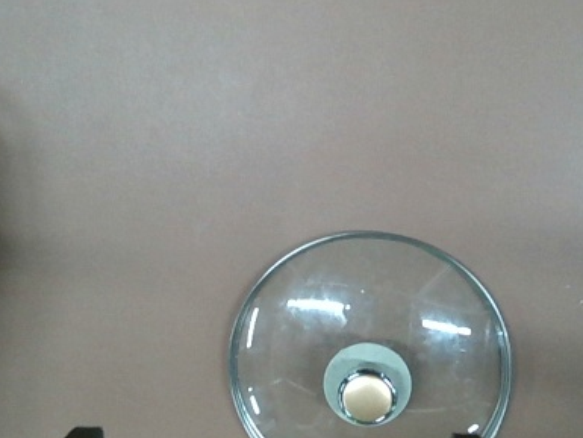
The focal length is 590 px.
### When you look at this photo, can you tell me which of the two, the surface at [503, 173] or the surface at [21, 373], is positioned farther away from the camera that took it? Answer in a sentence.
Of the pair the surface at [503, 173] and the surface at [21, 373], the one farther out is the surface at [21, 373].

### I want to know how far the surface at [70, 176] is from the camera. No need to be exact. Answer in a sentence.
The depth of the surface at [70, 176] is 0.52 m.

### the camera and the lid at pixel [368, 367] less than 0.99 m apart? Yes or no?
Yes.

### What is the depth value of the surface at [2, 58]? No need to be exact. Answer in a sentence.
The surface at [2, 58] has a depth from the camera of 0.52 m.

